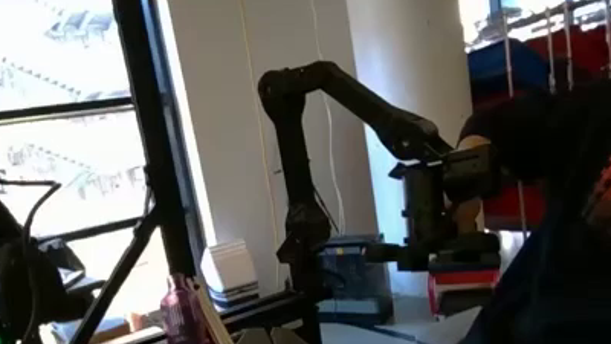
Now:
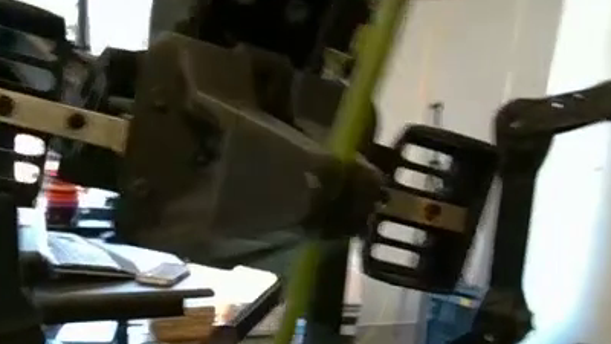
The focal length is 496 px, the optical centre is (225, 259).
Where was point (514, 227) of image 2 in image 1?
[294, 160]
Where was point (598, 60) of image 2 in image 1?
[381, 26]
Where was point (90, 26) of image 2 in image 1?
out of view
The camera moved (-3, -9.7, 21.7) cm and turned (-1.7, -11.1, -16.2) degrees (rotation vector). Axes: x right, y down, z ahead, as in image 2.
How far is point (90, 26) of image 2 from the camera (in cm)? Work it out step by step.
Match in image 1: out of view, so can't triangulate
Estimated depth ≈ 306.6 cm
